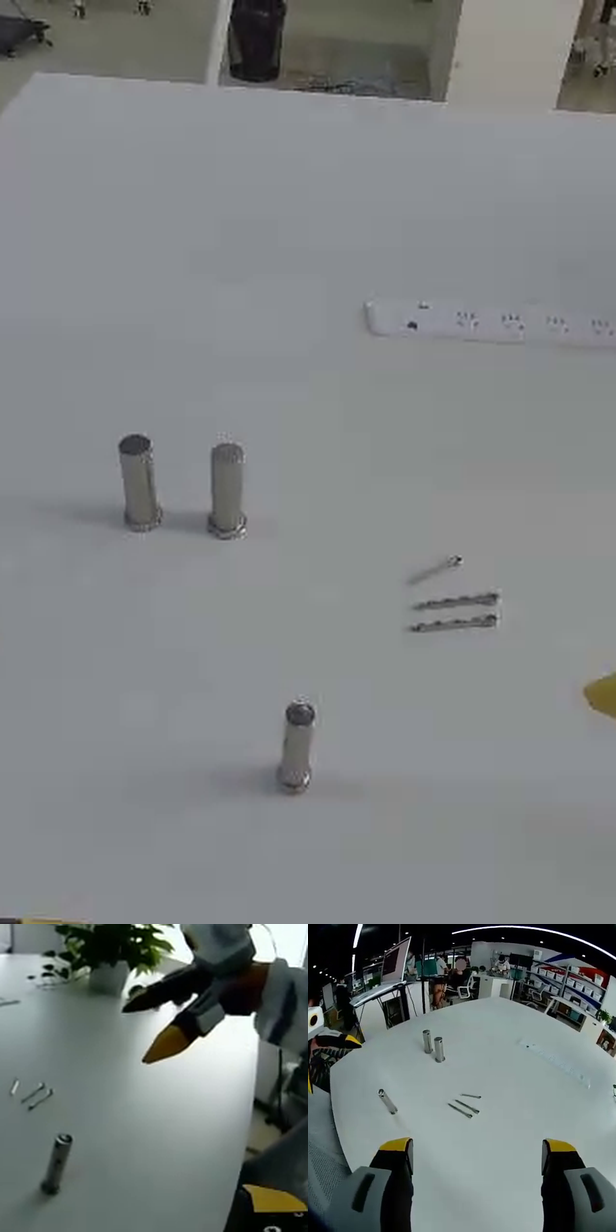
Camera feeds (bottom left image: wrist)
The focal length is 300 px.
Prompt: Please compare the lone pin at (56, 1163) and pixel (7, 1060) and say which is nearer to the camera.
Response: The lone pin at (56, 1163) is nearer the lens.

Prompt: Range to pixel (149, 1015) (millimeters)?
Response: Close to 886 mm.

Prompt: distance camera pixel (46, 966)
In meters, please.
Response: It's roughly 0.806 m from the lens.

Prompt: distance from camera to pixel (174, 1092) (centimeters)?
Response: That's 49.5 cm.

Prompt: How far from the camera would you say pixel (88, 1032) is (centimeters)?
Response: Somewhere near 60.2 cm.

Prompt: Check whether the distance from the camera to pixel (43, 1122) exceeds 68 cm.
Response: Nope.

